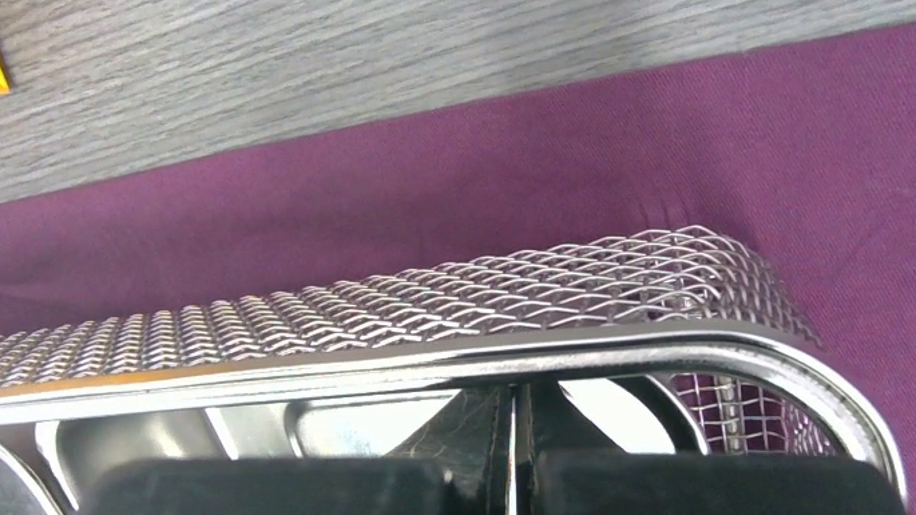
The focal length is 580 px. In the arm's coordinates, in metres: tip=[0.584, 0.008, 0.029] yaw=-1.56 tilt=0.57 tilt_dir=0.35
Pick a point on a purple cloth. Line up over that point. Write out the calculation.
Purple cloth: at (885, 151)
Going straight down, the gripper lands at: (522, 348)
Error right in the picture ≈ 0.079 m
Error up in the picture ≈ 0.054 m
Picture right, in the arm's axes = (cos(yaw), sin(yaw)) = (cos(-1.56), sin(-1.56)) = (0.011, -1.000)
Picture up, in the arm's axes = (-sin(yaw), cos(yaw)) = (1.000, 0.011)
Move = error right × picture right + error up × picture up = 0.079 × (0.011, -1.000) + 0.054 × (1.000, 0.011) = (0.055, -0.078) m
New position = tip + move = (0.584, 0.008) + (0.055, -0.078) = (0.639, -0.070) m
Distance to move = √(0.055² + (-0.078)²) = 0.095 m
Lined up before moving (within 0.02 m)? 0.095 ≥ 0.02, so no
